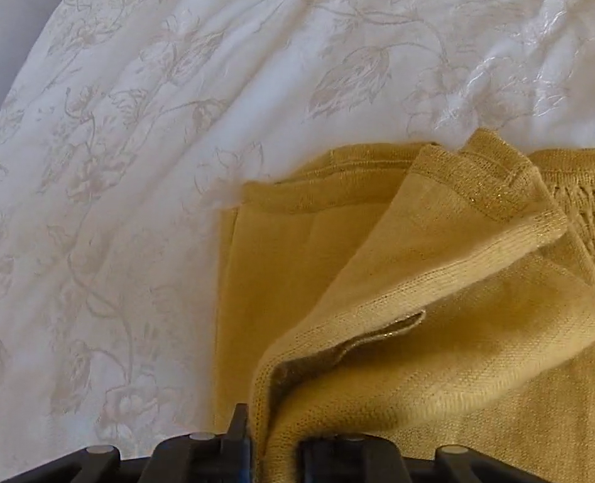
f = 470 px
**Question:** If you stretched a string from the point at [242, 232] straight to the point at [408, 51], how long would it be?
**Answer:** 147 mm

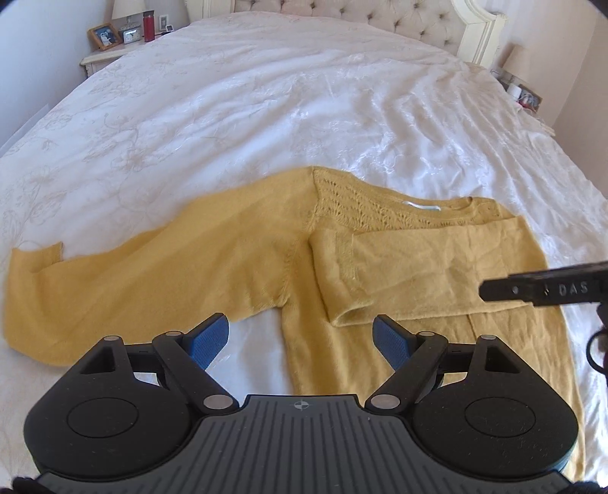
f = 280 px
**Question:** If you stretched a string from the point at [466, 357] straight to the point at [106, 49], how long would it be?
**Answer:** 1750 mm

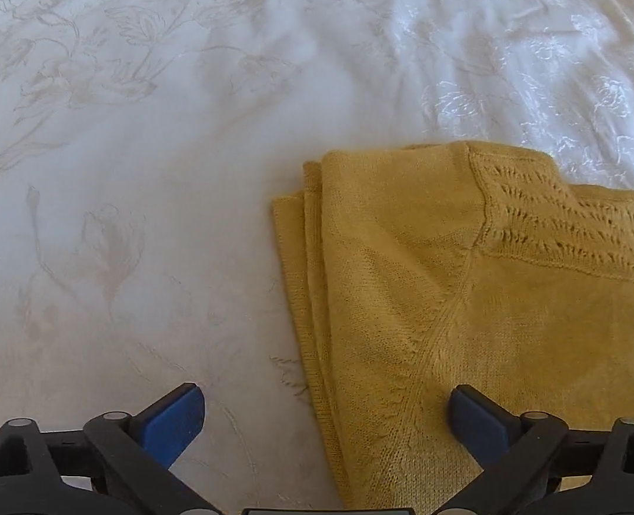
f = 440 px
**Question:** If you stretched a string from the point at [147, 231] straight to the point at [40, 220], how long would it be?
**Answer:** 54 mm

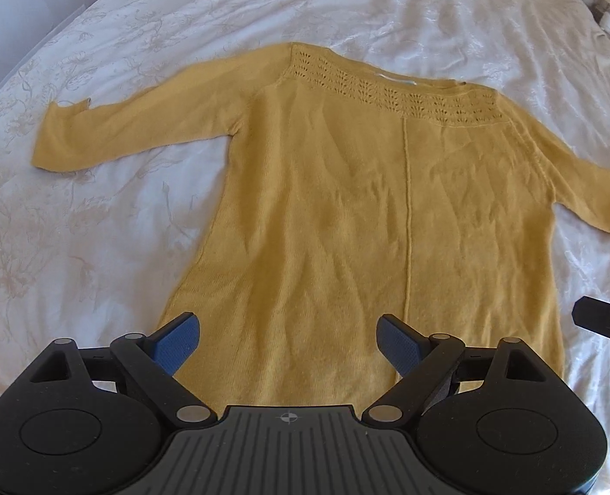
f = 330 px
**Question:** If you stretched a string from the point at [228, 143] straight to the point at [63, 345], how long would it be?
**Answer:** 297 mm

